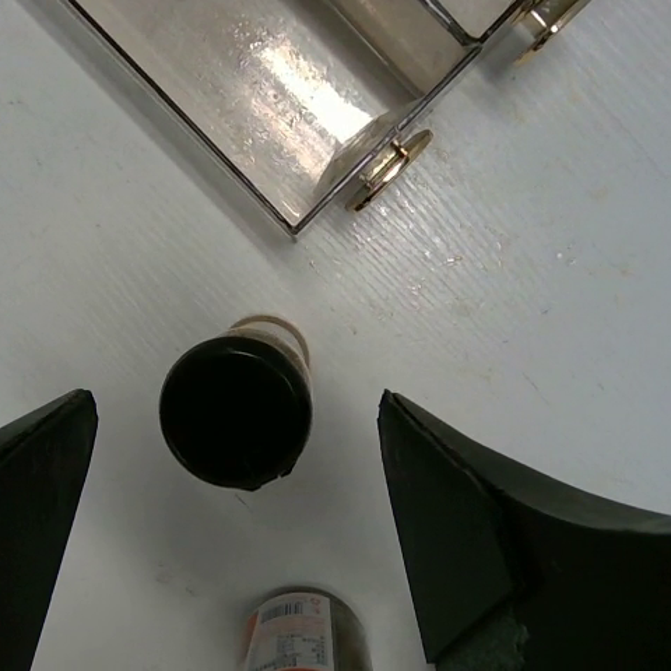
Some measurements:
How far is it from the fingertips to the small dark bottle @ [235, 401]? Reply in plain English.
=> Approximately 0.010 m.
